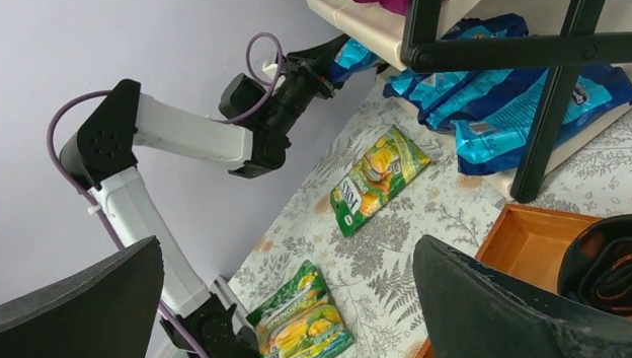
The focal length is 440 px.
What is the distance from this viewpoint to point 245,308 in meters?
0.741

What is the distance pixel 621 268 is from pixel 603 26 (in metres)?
0.327

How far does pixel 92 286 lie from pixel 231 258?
817 millimetres

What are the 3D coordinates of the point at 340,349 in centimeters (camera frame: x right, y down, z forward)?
(2.9, 20.5, 52.2)

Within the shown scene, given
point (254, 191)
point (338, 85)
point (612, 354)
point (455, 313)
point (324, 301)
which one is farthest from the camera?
point (254, 191)

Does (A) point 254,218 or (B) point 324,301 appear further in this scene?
(A) point 254,218

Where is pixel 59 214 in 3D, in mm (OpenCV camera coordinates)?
(-448, 62, 732)

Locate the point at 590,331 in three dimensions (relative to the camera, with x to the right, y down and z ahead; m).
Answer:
(0.043, 0.024, 0.069)

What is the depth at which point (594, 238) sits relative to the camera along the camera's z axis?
0.340 meters

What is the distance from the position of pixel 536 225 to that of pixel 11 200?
2.516 ft

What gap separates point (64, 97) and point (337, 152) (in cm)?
49.0

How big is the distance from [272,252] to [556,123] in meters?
0.506

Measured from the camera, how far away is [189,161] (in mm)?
821

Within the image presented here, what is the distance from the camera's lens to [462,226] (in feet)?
1.716

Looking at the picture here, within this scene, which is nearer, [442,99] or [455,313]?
[455,313]

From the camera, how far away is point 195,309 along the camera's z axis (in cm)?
52.8

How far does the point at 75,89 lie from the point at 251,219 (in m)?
0.401

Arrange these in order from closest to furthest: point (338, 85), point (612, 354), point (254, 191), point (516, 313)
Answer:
1. point (612, 354)
2. point (516, 313)
3. point (338, 85)
4. point (254, 191)

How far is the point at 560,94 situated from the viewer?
42.1cm

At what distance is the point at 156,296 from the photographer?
0.138 metres

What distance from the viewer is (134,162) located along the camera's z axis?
50.7 centimetres

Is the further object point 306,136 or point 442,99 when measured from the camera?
point 306,136

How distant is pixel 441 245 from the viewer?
129 millimetres
